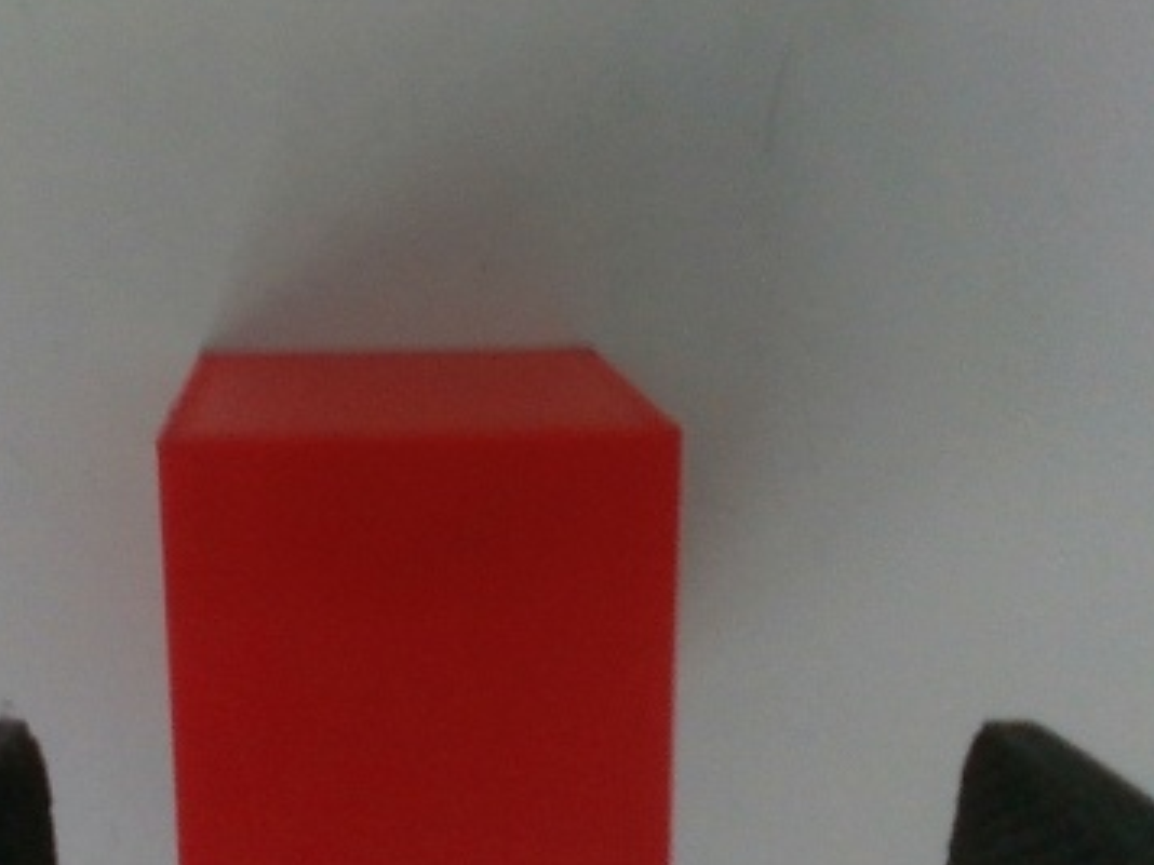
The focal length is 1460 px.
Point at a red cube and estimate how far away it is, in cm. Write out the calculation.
Location: (419, 630)
Opposite edges: (170, 648), (672, 635)
Apparent span = √((672 - 170)² + (648 - 635)²) = 502 px
True span ≈ 4.7 cm
Depth = focal length × true span / apparent span = 1460 × 4.7 / 502 = 13.7 cm
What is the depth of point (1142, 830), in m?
0.096
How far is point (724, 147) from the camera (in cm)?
17.5
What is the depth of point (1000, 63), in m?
0.175
